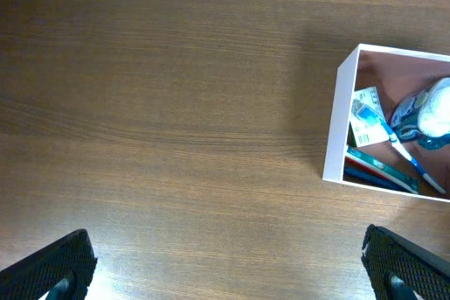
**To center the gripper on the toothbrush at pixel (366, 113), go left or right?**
right

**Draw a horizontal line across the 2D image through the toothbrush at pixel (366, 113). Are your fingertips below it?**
yes

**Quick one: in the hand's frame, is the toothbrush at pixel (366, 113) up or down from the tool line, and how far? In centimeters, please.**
down: 7.5 centimeters

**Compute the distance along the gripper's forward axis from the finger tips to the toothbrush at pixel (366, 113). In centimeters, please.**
33.2 centimeters

